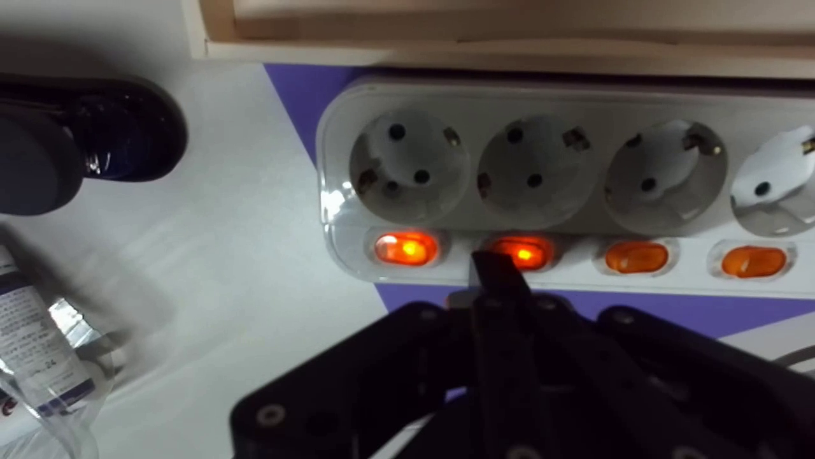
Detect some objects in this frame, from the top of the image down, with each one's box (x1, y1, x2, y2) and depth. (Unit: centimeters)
wooden tray: [183, 0, 815, 78]; 16.7 cm
white power strip: [316, 78, 815, 298]; 17.3 cm
white labeled bottle: [0, 245, 95, 416]; 20.2 cm
clear plastic bag: [0, 246, 114, 459]; 20.5 cm

